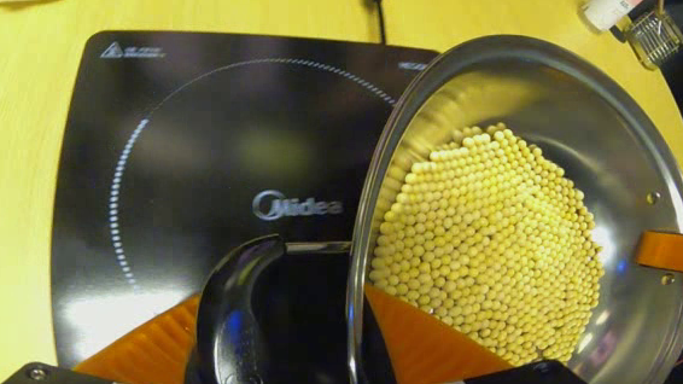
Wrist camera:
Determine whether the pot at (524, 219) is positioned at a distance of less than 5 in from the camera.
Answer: No
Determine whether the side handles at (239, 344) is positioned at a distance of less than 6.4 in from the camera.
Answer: Yes
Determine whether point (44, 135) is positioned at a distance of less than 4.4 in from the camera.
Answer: No
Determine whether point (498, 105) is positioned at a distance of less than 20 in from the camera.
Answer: Yes
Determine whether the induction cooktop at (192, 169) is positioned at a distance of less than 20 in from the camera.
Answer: Yes
